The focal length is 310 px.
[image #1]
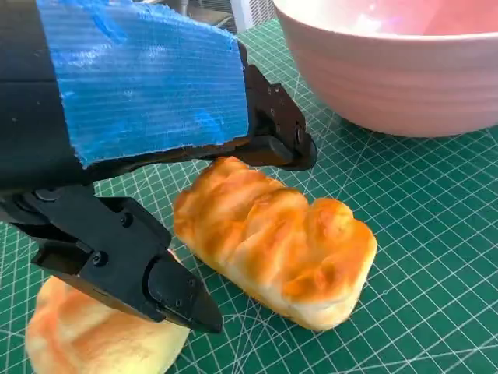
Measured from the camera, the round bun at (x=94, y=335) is 12.6cm away.
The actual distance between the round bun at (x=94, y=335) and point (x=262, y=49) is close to 32.9cm.
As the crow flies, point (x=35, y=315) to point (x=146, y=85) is 14.0cm.
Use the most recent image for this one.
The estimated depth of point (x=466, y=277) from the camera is 15.3cm.
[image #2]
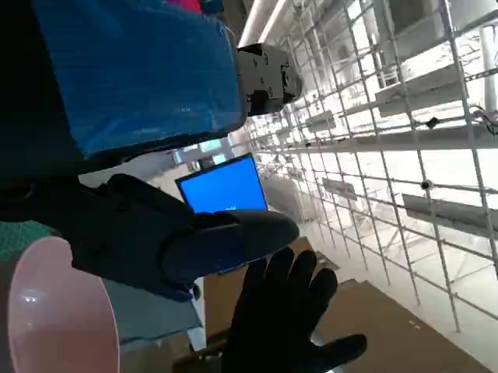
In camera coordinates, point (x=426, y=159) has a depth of 311.0cm.
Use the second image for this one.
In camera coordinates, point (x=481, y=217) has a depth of 273.9cm.
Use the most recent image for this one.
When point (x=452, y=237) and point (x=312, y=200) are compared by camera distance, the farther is point (x=312, y=200).
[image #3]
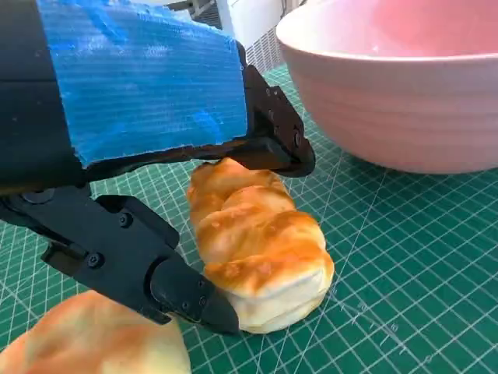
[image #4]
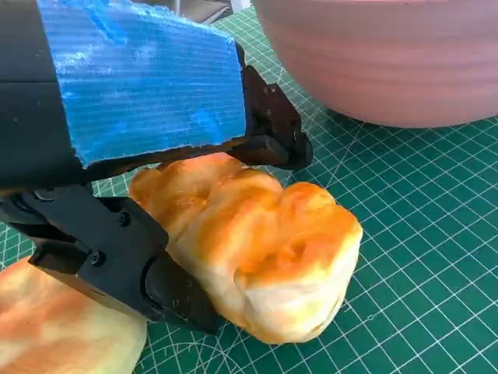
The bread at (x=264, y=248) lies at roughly 9.9cm from the camera.
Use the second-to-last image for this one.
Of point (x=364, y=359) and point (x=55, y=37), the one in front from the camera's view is point (x=55, y=37).
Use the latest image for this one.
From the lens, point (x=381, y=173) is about 17.4cm away.
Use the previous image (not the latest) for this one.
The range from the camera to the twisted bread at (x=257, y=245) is 13.4cm.
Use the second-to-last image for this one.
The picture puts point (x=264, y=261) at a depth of 12.6cm.
